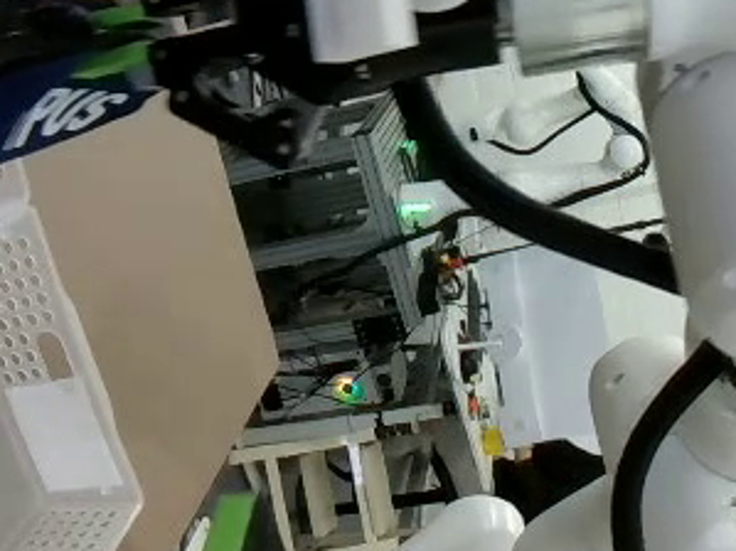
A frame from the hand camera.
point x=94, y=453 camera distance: 0.56 metres
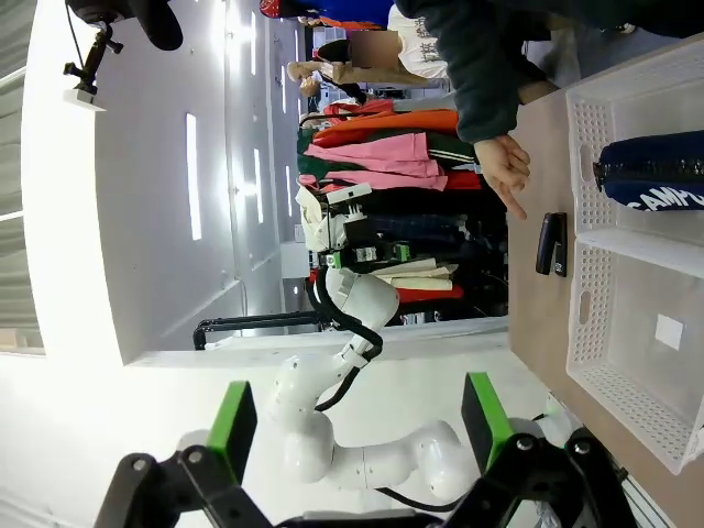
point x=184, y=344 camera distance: 2.76 metres
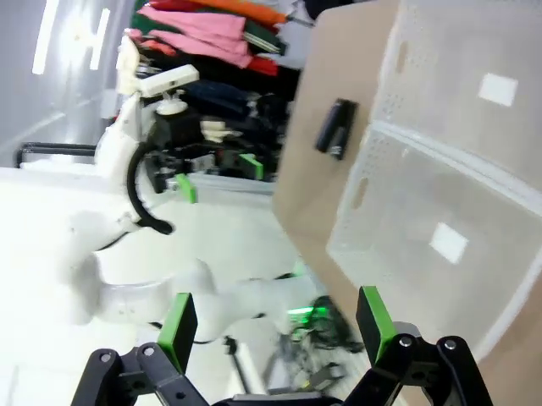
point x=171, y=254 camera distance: 1.85 metres
